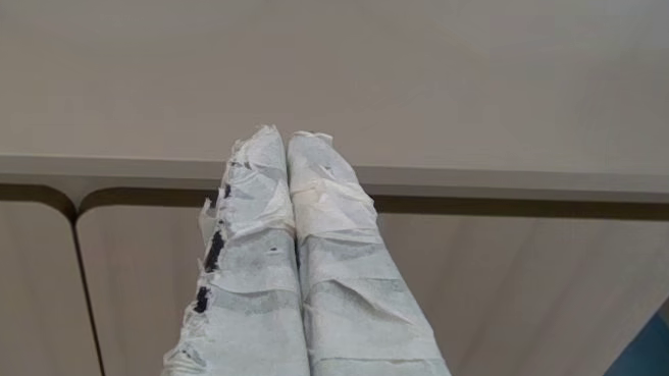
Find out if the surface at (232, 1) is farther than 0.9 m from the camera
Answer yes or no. No
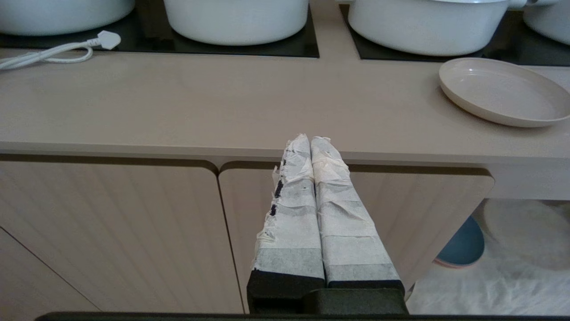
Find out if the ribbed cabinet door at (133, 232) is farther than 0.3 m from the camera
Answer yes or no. Yes
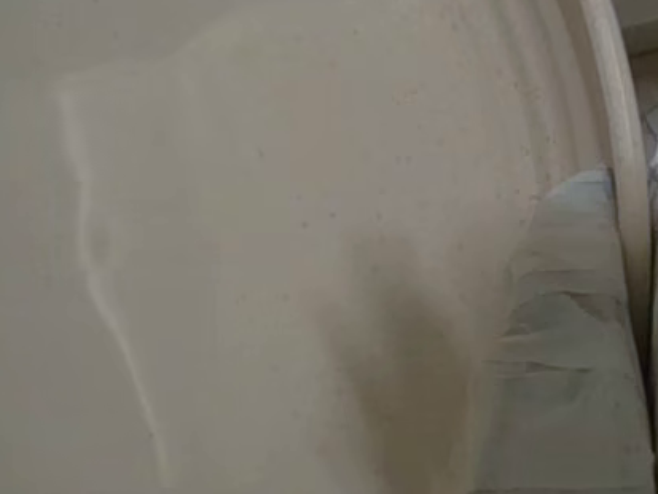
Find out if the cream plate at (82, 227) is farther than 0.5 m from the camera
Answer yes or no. No
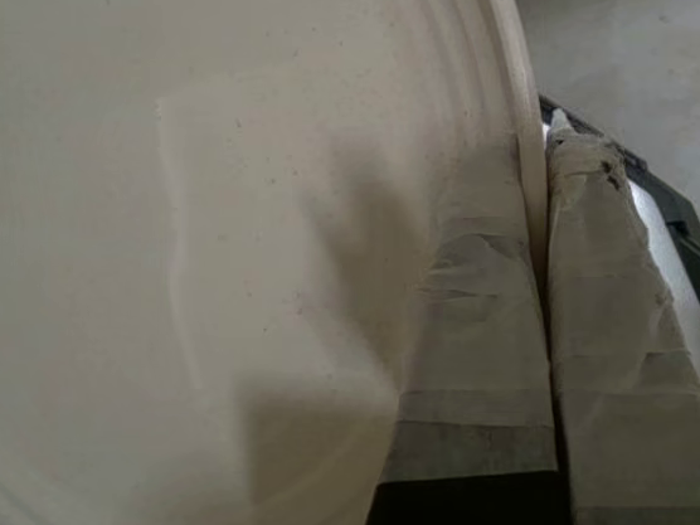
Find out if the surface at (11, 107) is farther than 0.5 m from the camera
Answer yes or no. No
